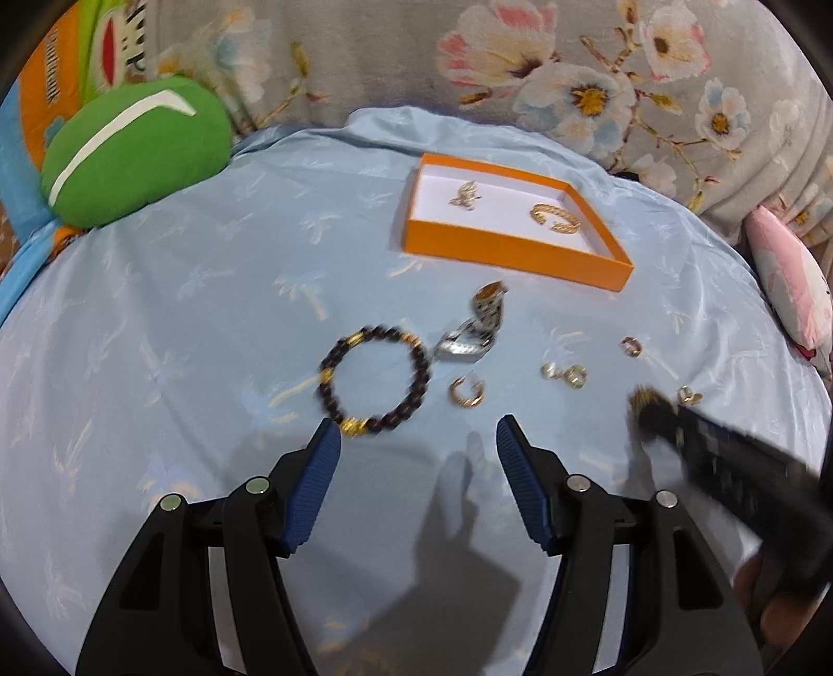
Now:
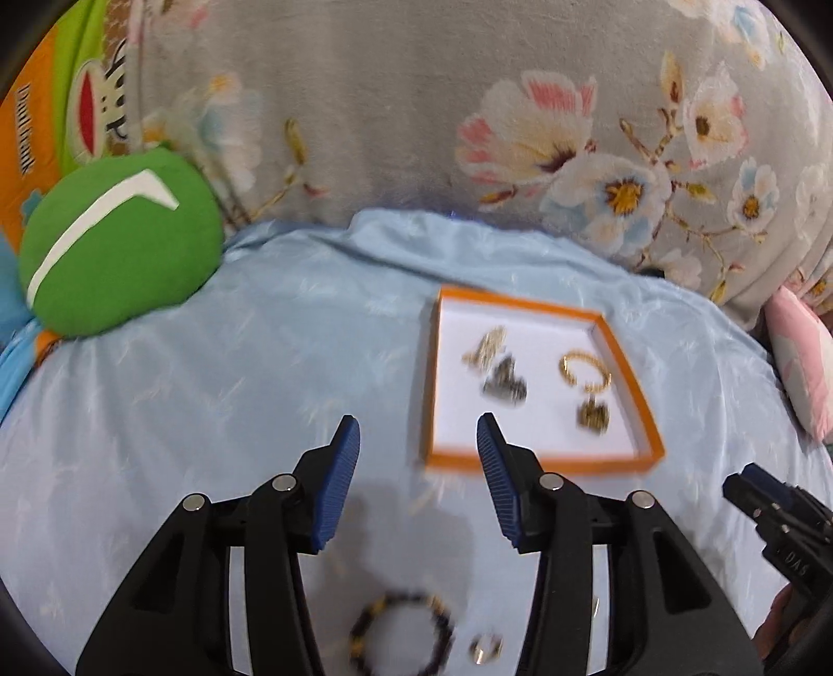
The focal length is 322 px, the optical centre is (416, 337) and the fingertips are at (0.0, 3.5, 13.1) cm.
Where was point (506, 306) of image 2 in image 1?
[482, 171]
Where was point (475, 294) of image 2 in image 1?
[452, 160]
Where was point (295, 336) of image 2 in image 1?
[298, 184]
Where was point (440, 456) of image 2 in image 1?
[417, 230]
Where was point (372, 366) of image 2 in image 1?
[364, 199]
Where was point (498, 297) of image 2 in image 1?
[473, 163]
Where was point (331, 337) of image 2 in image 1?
[329, 186]
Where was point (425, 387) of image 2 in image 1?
[407, 211]
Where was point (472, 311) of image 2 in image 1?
[451, 173]
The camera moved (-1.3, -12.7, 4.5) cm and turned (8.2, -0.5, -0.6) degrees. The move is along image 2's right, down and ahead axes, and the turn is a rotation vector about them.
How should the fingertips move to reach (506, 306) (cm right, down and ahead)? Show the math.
Same point in image 1: (482, 171)
Lens distortion: too large to triangulate
Depth by eye ≈ 36.0 cm
Right of the camera ≈ 10.4 cm
Down from the camera ≈ -3.6 cm
From the fingertips = (right, down, depth) - fingertips = (10.4, -3.6, 36.0) - (0.0, 3.5, 13.1) = (10.4, -7.1, 22.9) cm
If I closed now, would that point be between the fingertips? no
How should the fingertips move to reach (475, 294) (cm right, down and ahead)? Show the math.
Same point in image 1: (452, 160)
Lens distortion: too large to triangulate
Depth by eye ≈ 35.6 cm
Right of the camera ≈ 6.6 cm
Down from the camera ≈ -4.9 cm
From the fingertips = (right, down, depth) - fingertips = (6.6, -4.9, 35.6) - (0.0, 3.5, 13.1) = (6.6, -8.4, 22.5) cm
If I closed now, would that point be between the fingertips? no
